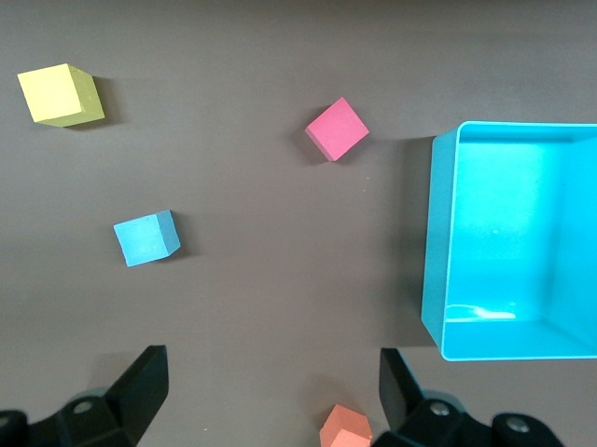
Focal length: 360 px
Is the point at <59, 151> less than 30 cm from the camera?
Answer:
No
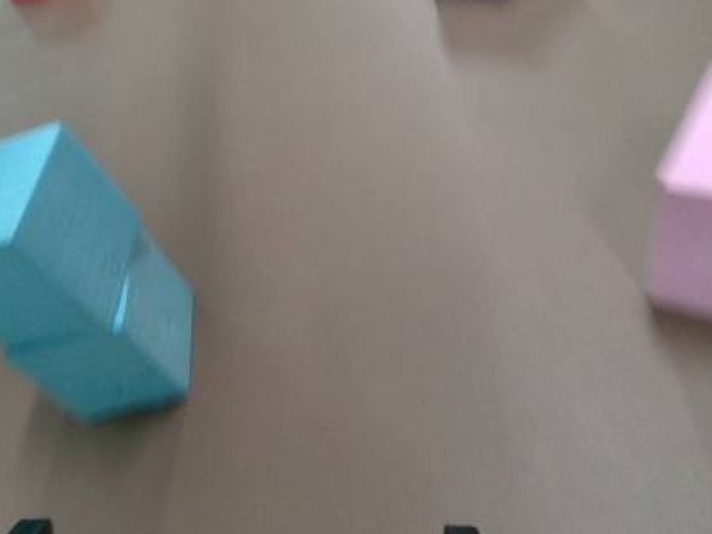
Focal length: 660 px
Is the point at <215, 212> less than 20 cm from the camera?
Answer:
No
